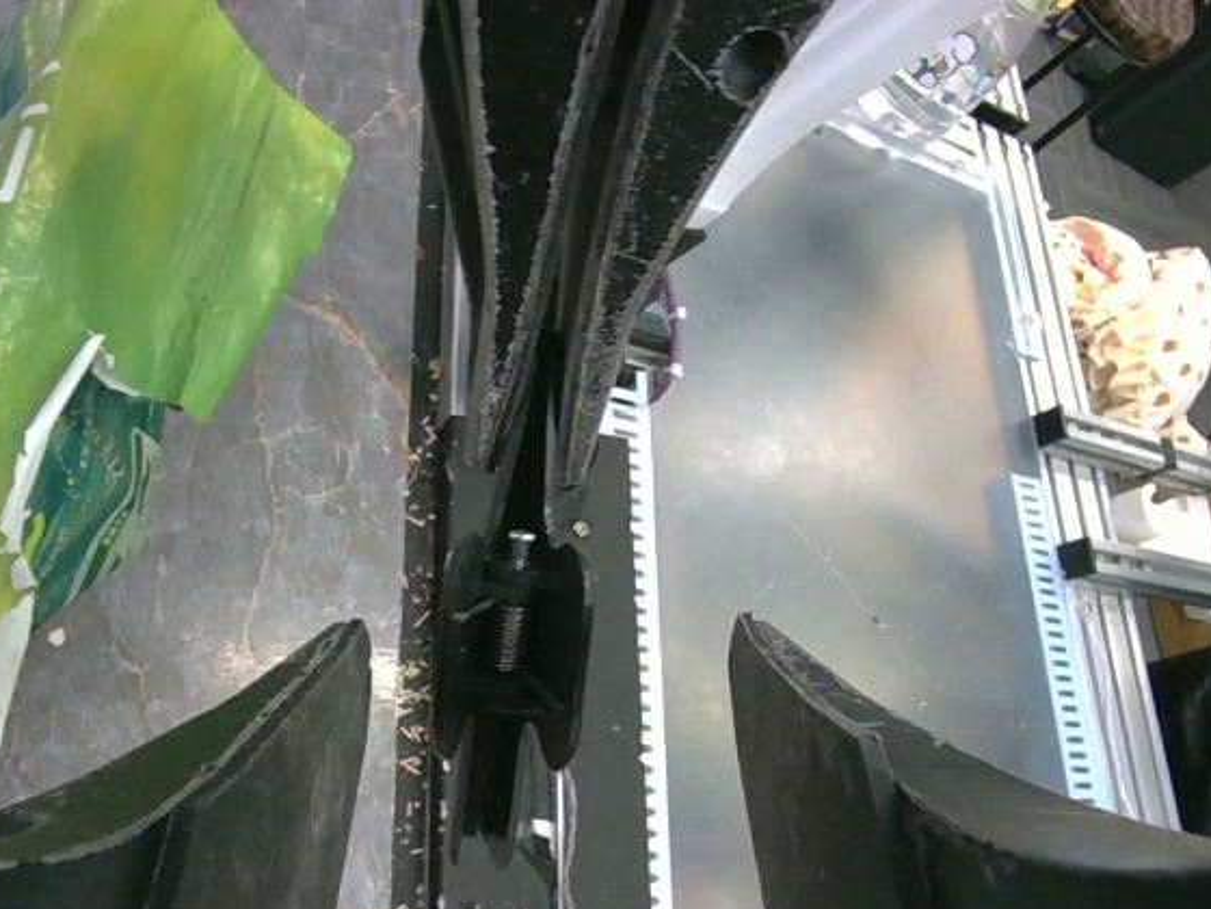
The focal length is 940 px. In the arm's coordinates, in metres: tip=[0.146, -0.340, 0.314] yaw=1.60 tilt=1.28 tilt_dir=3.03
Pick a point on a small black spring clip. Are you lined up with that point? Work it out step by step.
Small black spring clip: at (513, 652)
Where the gripper would land if lowered straight down: (551, 638)
Offset right in the picture: about -0.005 m
Offset up in the picture: about -0.001 m
Picture right, in the arm's axes = (cos(yaw), sin(yaw)) = (cos(1.60), sin(1.60)) = (-0.029, 1.000)
Picture up, in the arm's axes = (-sin(yaw), cos(yaw)) = (-1.000, -0.029)
Move = offset right * picture right + offset up * picture up = -0.005 * (-0.029, 1.000) + (-0.001) * (-1.000, -0.029) = (0.001, -0.005) m
Target = tip + move = (0.146, -0.340) + (0.001, -0.005) = (0.147, -0.345) m
Distance to move = sqrt(0.001^2 + (-0.005)^2) = 0.005 m
Lined up (within 0.02 m)? 0.005 < 0.02, so yes
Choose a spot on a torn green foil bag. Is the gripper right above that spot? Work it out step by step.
Torn green foil bag: at (44, 325)
Where the gripper would land if lowered straight down: (551, 638)
Offset right in the picture: about -0.094 m
Offset up in the picture: about 0.100 m
Picture right, in the arm's axes = (cos(yaw), sin(yaw)) = (cos(1.60), sin(1.60)) = (-0.029, 1.000)
Picture up, in the arm's axes = (-sin(yaw), cos(yaw)) = (-1.000, -0.029)
Move = offset right * picture right + offset up * picture up = -0.094 * (-0.029, 1.000) + 0.100 * (-1.000, -0.029) = (-0.097, -0.097) m
Target = tip + move = (0.146, -0.340) + (-0.097, -0.097) = (0.049, -0.437) m
Distance to move = sqrt((-0.097)^2 + (-0.097)^2) = 0.137 m
Lined up (within 0.02 m)? 0.137 >= 0.02, so no
